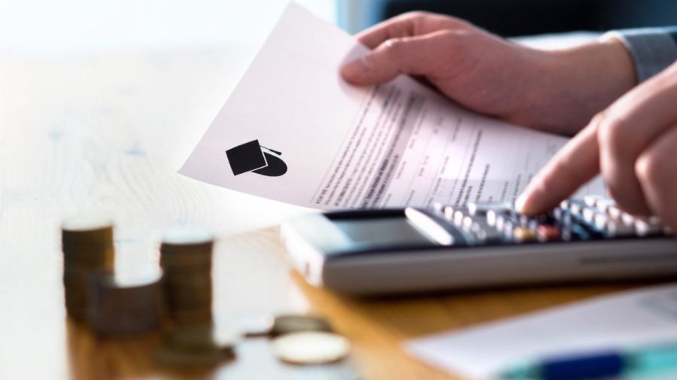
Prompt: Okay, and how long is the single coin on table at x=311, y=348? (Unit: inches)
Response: 0.9 in

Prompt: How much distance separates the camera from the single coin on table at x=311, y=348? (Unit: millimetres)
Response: 437 mm

